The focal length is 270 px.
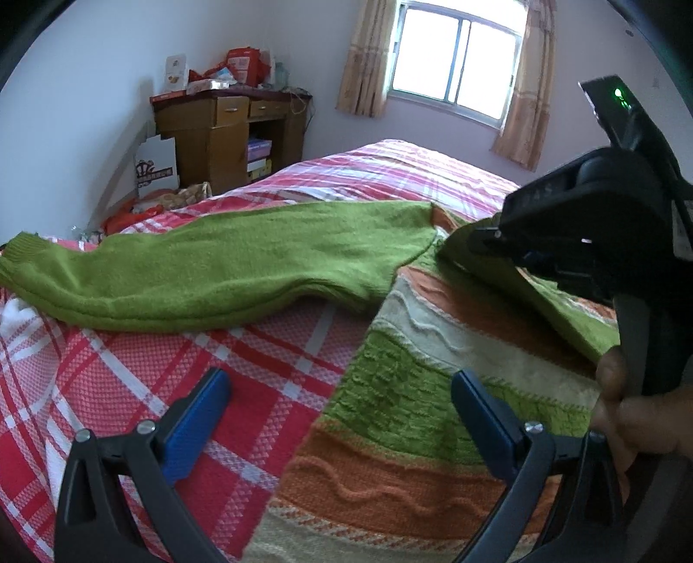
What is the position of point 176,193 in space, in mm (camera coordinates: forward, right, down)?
(1114, -837, -526)

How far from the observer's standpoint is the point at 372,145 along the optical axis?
77.3 centimetres

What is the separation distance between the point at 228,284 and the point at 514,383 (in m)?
0.162

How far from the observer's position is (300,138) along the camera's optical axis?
1850mm

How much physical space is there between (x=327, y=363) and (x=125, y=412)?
3.79 inches

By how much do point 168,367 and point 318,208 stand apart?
16.3 centimetres

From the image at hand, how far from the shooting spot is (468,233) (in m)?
0.153

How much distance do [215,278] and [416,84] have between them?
2224 mm

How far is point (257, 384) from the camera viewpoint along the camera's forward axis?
102mm

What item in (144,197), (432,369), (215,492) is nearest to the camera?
(215,492)

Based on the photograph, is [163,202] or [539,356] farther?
[163,202]

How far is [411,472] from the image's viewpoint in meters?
0.080

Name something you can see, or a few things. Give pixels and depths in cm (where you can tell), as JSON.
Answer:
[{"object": "bed", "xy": [108, 389]}, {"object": "curtained window", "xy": [454, 60]}, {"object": "wooden desk", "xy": [221, 125], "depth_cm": 105.4}, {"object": "striped knitted sweater", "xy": [411, 433], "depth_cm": 9.2}]

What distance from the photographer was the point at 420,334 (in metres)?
0.125

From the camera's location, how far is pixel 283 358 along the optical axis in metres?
0.113

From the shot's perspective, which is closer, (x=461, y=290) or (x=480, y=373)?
(x=480, y=373)

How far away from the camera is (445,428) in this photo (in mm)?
95

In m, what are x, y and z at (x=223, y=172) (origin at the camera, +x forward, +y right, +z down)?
(1.243, -0.631, -0.674)
